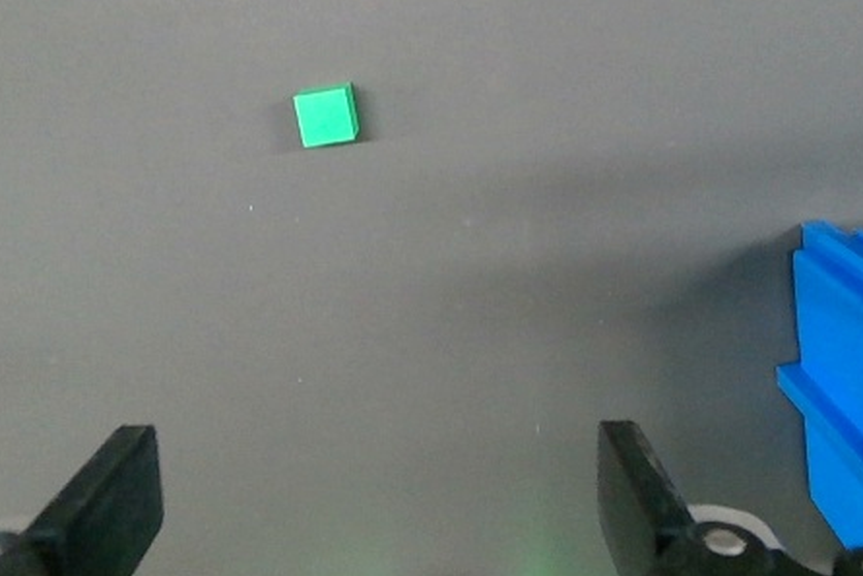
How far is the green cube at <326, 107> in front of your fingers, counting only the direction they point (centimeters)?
36.5
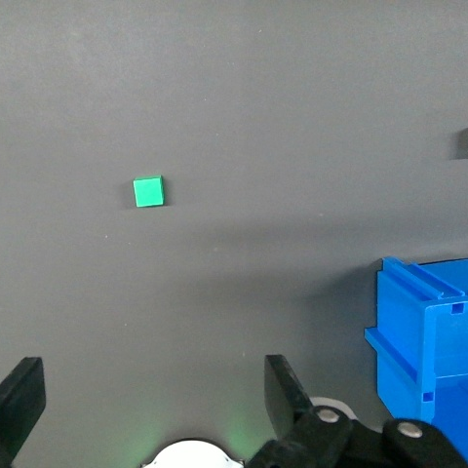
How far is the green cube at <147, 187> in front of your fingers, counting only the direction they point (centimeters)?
36.1
